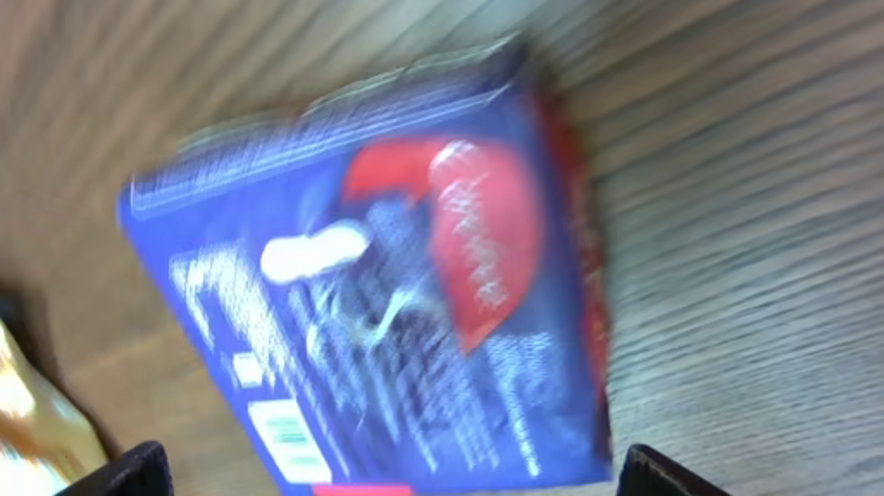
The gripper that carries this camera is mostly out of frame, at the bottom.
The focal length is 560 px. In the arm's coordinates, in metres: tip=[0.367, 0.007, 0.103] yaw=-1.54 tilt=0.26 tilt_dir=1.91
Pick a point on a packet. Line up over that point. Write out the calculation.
Packet: at (364, 240)
Where the gripper would land: (446, 305)
Error right in the picture ~ -0.022 m
Error up in the picture ~ 0.016 m
Picture right, in the arm's axes = (cos(yaw), sin(yaw)) = (cos(-1.54), sin(-1.54)) = (0.031, -1.000)
Picture up, in the arm's axes = (-sin(yaw), cos(yaw)) = (1.000, 0.031)
Move = error right * picture right + error up * picture up = -0.022 * (0.031, -1.000) + 0.016 * (1.000, 0.031) = (0.015, 0.022) m
Goal = tip + move = (0.367, 0.007) + (0.015, 0.022) = (0.382, 0.029) m
Distance to move = sqrt(0.015**2 + 0.022**2) = 0.027 m
Lined up already (within 0.02 m)? 0.027 >= 0.02, so no
